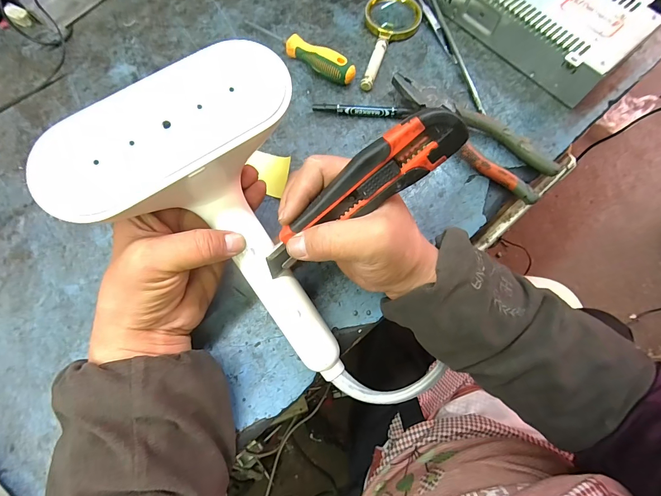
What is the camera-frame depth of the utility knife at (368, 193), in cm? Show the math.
Opposite edges: (267, 258), (460, 119)
True size across the line of sight: about 16.8 cm
Size in pixels = sqrt((460 - 267)^2 + (258 - 119)^2) = 238 px
Focal length: about 340 px
Depth = focal length * true size / size in pixels = 340 * 16.8 / 238 = 24.0 cm
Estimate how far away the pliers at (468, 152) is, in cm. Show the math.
Opposite edges: (395, 73), (548, 175)
True size across the line of sight: about 19.7 cm
Size in pixels = sqrt((548 - 395)^2 + (175 - 73)^2) = 184 px
Depth = focal length * true size / size in pixels = 340 * 19.7 / 184 = 36.4 cm
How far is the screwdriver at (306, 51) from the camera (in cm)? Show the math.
Opposite edges: (246, 20), (351, 81)
True size across the line of sight: about 14.0 cm
Size in pixels = sqrt((351 - 246)^2 + (81 - 20)^2) = 121 px
Depth = focal length * true size / size in pixels = 340 * 14.0 / 121 = 39.3 cm
